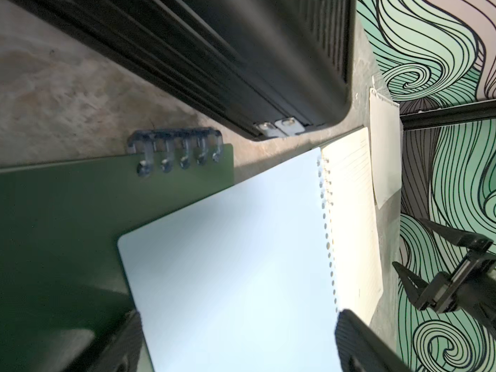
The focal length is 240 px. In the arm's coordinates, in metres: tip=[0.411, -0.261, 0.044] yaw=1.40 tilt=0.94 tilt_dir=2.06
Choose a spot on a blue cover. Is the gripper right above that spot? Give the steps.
Blue cover: pixel (232, 261)
Spot straight below the gripper: (194, 296)
Error right in the picture: about 0.027 m
Error up in the picture: about 0.011 m
Picture right, in the arm's axes = (cos(yaw), sin(yaw)) = (cos(1.40), sin(1.40)) = (0.170, 0.985)
Picture up, in the arm's axes = (-sin(yaw), cos(yaw)) = (-0.985, 0.170)
Move = error right * picture right + error up * picture up = 0.027 * (0.170, 0.985) + 0.011 * (-0.985, 0.170) = (-0.006, 0.028) m
New position = tip + move = (0.411, -0.261) + (-0.006, 0.028) = (0.405, -0.233) m
Length of the move = sqrt((-0.006)^2 + 0.028^2) = 0.029 m
Lined up (within 0.02 m)? 0.029 >= 0.02, so no
